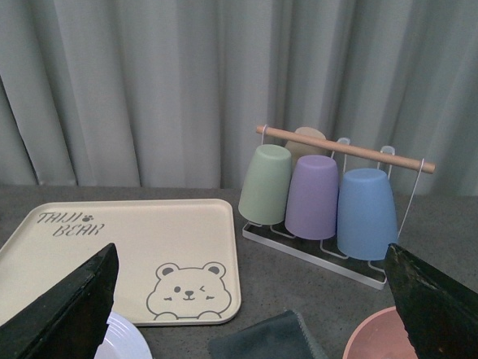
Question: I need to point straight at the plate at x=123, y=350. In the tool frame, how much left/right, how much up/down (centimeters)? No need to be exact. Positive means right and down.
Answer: -11, 28

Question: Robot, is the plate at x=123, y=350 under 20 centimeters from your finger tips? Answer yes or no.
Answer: No

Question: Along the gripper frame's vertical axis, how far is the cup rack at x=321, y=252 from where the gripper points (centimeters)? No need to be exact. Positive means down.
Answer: 29

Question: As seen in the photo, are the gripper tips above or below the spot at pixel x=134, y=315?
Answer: Above

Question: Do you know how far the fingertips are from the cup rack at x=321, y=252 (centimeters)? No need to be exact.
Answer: 45

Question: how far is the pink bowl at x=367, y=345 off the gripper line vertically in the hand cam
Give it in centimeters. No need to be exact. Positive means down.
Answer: 23

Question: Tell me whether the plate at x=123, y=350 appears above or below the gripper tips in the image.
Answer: Below

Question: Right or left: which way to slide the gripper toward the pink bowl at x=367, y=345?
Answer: right

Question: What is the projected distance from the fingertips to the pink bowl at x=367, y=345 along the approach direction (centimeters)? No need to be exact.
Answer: 12

